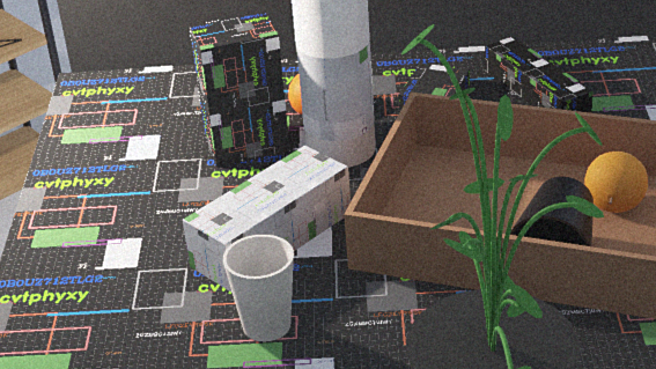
Question: In terms of distance from the camera, does the bottle at (333, 48) exceed the cup at (264, 293)? (yes/no)
Answer: yes

Question: Depth estimate for the box at (536, 78), please.
Answer: about 1.68 m

Question: Tell me if the surface at (546, 209) is nearer to the camera than 0.5 m. (yes/no)
Answer: no

